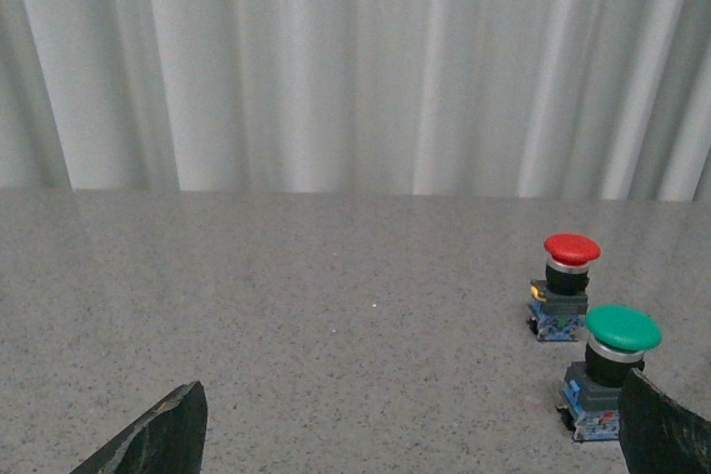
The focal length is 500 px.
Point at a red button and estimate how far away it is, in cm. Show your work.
Pixel: (571, 249)
Opposite edges: (546, 250), (600, 250)
Span in pixels = 600 − 546 = 54 px
True span ≈ 3.6 cm
Distance from the camera = focal length × true span ÷ span in pixels = 500 × 3.6 ÷ 54 = 33.3 cm
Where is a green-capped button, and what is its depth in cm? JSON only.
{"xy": [624, 328], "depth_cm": 26.5}
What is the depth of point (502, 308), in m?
0.422
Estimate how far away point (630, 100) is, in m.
0.617
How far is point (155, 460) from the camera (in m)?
0.078
